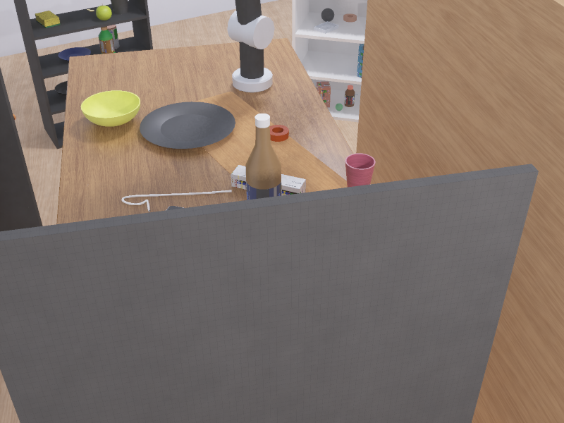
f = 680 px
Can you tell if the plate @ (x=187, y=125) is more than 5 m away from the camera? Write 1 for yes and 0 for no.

0

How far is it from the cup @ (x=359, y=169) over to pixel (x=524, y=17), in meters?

0.49 m

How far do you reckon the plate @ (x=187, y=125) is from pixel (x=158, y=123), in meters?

0.08 m

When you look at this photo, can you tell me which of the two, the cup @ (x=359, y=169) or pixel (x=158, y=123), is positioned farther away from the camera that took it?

Pixel (x=158, y=123)

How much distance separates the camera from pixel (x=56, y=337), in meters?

0.96 m

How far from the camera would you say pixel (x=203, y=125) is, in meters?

1.94 m

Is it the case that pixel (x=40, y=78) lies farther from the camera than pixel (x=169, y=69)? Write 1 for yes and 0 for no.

1

